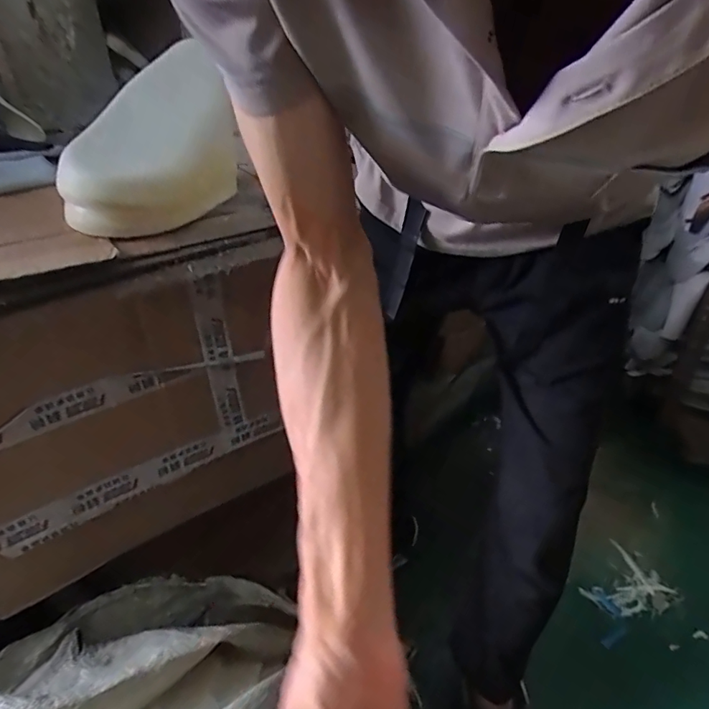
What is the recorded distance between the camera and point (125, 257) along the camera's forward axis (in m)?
0.623

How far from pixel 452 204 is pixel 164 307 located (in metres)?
0.479

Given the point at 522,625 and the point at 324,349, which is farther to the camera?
the point at 522,625

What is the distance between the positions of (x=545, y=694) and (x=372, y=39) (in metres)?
1.116

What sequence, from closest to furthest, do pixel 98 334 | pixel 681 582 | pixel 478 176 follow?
pixel 478 176
pixel 98 334
pixel 681 582

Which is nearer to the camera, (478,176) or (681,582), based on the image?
(478,176)

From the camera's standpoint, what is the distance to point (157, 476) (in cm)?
73.8

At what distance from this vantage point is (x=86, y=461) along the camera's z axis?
0.680 metres

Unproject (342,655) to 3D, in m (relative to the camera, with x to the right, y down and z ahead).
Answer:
(-0.007, 0.173, 0.280)

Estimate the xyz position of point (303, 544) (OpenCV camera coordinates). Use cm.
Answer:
(-3.3, 12.2, 31.5)

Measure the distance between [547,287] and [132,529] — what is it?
0.681 metres

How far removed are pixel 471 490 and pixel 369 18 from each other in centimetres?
128.4

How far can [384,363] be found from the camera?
14.33 inches

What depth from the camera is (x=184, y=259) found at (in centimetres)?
67.3

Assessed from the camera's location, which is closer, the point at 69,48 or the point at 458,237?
the point at 458,237

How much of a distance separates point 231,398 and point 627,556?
3.183ft

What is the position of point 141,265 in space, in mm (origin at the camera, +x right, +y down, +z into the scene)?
(-278, -115, 636)

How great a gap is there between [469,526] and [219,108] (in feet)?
3.879

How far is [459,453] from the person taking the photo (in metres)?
1.416

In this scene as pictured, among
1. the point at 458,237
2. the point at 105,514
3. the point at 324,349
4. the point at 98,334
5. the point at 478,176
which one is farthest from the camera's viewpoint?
the point at 105,514

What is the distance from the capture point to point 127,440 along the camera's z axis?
708mm

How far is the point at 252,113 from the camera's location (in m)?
0.282

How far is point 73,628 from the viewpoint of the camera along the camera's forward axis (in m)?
0.690
